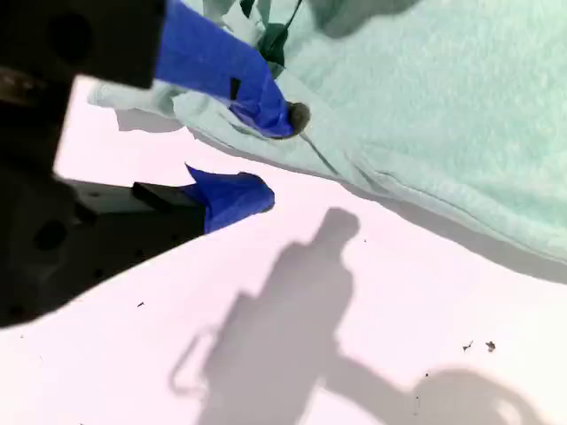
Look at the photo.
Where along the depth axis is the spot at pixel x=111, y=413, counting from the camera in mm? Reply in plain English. The camera is 206 millimeters from the spot at pixel x=111, y=413.
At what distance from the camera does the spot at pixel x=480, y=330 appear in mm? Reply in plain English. The spot at pixel x=480, y=330 sits about 127 millimeters away.
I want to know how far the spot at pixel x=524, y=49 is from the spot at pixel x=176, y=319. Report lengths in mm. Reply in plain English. Straight line: 196 millimeters.
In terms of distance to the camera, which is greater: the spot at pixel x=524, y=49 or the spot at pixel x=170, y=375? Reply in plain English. I'd go with the spot at pixel x=170, y=375.
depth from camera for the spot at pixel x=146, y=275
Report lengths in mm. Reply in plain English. Estimated at 209 millimeters.
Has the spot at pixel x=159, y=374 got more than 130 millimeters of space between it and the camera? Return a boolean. true
